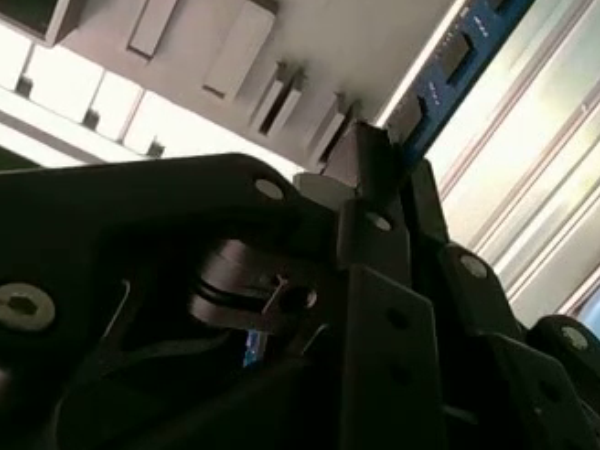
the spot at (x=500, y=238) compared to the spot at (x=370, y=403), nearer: the spot at (x=370, y=403)
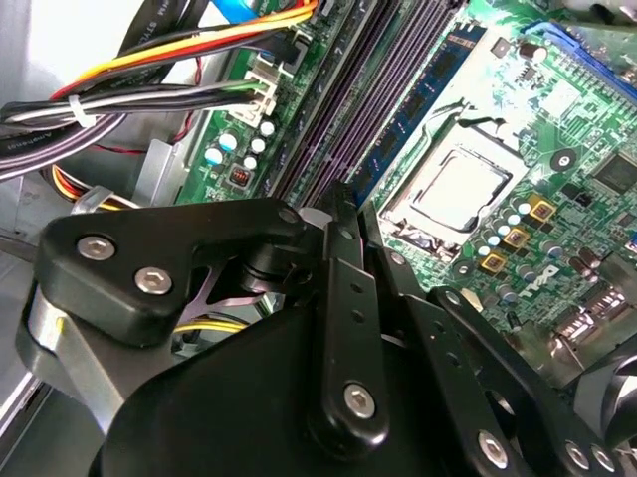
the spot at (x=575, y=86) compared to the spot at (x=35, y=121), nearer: the spot at (x=35, y=121)
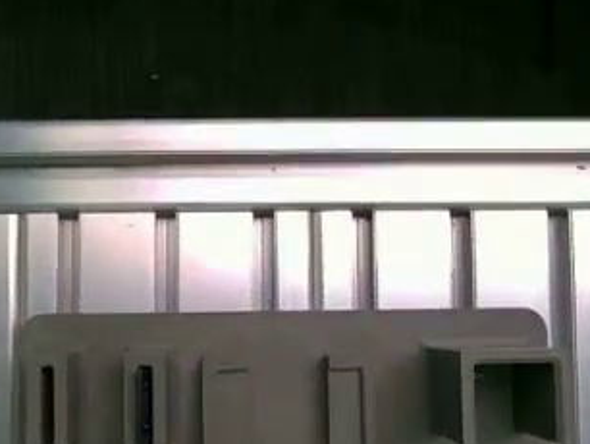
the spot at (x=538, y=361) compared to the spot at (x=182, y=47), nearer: the spot at (x=538, y=361)
